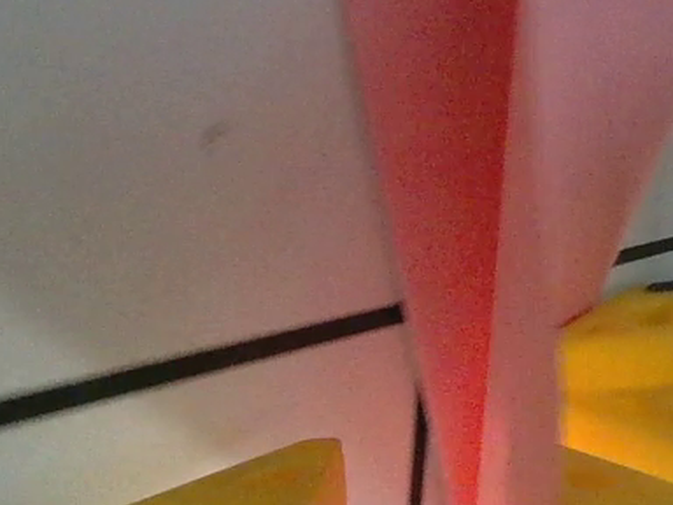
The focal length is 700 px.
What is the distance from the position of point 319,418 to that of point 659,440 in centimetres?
5.4

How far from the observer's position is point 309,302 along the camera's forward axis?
106mm

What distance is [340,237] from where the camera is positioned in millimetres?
107

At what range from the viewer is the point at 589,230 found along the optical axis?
14.7 centimetres

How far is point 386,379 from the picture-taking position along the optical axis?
121 mm

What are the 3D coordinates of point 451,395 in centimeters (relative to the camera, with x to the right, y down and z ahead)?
(2.1, 2.6, 12.8)

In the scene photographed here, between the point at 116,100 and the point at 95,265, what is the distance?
2.0 centimetres

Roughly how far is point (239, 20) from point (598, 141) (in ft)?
0.284

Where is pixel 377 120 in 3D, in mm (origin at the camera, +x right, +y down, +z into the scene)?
(6, -20, 104)

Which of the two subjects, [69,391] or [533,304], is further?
[533,304]

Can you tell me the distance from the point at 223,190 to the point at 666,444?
78 millimetres

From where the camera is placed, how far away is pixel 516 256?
0.130 meters

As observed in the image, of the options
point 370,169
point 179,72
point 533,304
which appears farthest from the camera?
point 533,304

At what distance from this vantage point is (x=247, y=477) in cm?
8.1

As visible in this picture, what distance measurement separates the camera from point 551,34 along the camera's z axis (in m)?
0.124

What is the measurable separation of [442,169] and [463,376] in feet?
0.130

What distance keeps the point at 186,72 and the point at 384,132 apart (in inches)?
1.27

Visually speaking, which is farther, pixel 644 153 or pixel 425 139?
pixel 644 153

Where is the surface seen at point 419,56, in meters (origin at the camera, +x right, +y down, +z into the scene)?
(0.013, -0.030, 0.104)

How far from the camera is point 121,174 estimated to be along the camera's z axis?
0.279 feet

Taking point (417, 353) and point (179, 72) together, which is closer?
point (179, 72)

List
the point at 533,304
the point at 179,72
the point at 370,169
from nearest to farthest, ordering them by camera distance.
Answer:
the point at 179,72 → the point at 370,169 → the point at 533,304

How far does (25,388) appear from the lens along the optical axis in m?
0.085
